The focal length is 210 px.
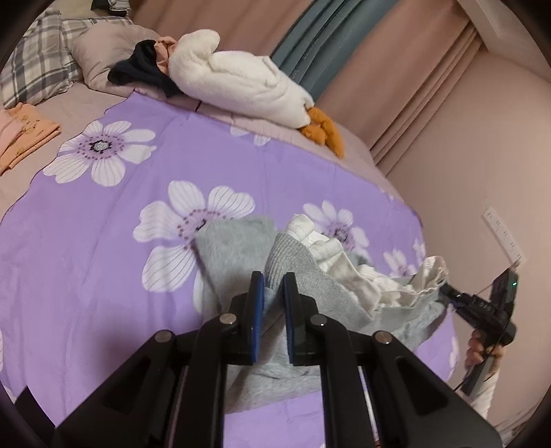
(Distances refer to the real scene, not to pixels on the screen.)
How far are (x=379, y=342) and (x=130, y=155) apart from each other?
0.44 m

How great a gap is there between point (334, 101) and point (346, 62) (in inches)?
12.10

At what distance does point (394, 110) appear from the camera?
4.035ft

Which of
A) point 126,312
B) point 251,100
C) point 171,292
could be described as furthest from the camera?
point 251,100

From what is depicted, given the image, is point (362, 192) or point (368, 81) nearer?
point (362, 192)

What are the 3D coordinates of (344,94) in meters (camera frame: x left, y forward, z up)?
(-0.456, 1.172, 0.872)

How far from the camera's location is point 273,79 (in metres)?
0.51

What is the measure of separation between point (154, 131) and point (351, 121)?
1.32m

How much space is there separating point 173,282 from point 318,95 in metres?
1.40

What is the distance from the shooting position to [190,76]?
1.353ft

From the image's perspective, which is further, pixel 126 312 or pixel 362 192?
pixel 362 192

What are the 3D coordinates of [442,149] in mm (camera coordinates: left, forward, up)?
(-1281, 1183, 585)

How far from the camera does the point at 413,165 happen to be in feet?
4.64

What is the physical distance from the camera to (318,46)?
0.90 metres

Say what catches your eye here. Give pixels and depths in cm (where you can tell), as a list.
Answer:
- white plush goose [241,79]: 46.2 cm
- purple flowered bedspread [86,248]
- power strip [502,238]
- small grey sweater [234,248]

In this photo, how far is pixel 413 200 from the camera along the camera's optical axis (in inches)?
54.39

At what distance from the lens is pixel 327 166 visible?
2.144 feet

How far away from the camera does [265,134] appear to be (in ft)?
1.94
